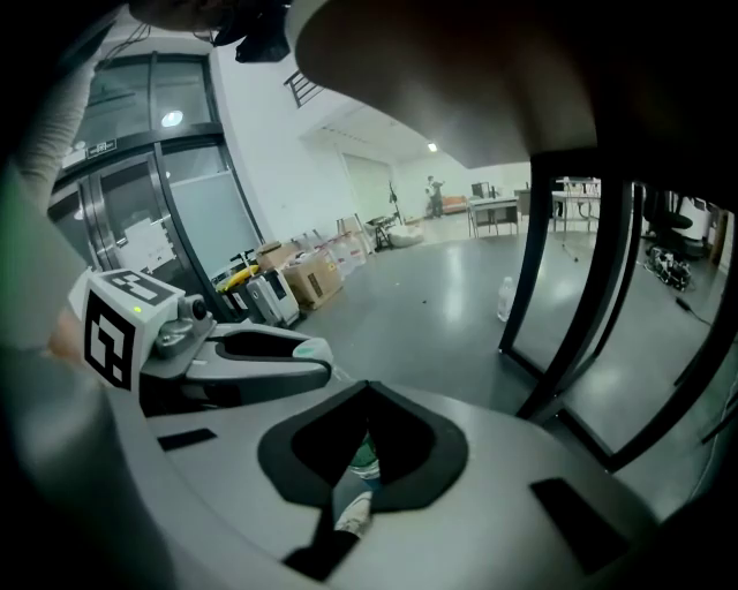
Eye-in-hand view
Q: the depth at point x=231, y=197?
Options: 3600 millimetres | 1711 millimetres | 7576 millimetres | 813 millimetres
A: 1711 millimetres
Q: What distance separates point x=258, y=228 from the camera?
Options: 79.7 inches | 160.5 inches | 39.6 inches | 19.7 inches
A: 79.7 inches
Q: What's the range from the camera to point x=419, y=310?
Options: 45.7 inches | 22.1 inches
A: 45.7 inches
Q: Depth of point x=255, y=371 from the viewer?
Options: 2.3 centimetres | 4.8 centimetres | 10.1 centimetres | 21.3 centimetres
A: 10.1 centimetres
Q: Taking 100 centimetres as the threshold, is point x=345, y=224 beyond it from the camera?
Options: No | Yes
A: Yes
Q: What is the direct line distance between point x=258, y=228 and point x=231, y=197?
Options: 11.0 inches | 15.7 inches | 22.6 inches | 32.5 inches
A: 22.6 inches
